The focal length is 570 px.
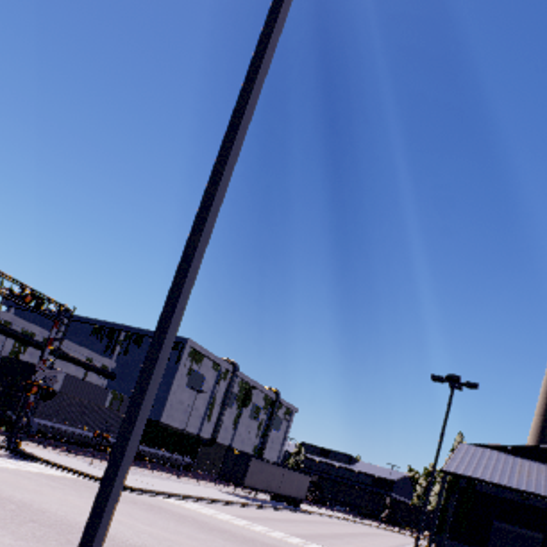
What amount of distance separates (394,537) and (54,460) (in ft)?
138

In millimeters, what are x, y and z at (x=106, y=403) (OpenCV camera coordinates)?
(-18172, 14770, 62801)

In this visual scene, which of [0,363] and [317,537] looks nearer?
[317,537]

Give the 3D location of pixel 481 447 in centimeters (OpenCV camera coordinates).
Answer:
(1369, 1156, 3520)

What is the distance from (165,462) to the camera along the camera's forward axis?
2249 inches

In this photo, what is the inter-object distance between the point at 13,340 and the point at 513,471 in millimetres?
51227

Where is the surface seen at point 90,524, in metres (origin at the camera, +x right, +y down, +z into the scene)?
(-1.88, 2.63, 5.71)

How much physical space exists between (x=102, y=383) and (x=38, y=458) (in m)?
44.4

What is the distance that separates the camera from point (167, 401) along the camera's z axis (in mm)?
69249

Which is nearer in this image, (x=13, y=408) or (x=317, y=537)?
(x=317, y=537)

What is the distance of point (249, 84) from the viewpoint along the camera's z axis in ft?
24.6

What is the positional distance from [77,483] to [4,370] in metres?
38.2

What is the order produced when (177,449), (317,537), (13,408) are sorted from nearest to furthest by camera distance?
(317,537) → (13,408) → (177,449)

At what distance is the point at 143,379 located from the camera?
20.4 feet

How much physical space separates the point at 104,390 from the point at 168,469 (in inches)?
453

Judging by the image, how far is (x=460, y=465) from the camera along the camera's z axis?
3099cm

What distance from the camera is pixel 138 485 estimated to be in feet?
101

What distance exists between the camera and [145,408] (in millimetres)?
6154

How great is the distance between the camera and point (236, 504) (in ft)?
129

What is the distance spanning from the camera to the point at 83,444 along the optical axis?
49994 mm

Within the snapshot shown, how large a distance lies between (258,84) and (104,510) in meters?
5.28

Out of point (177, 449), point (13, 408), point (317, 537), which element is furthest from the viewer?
point (177, 449)
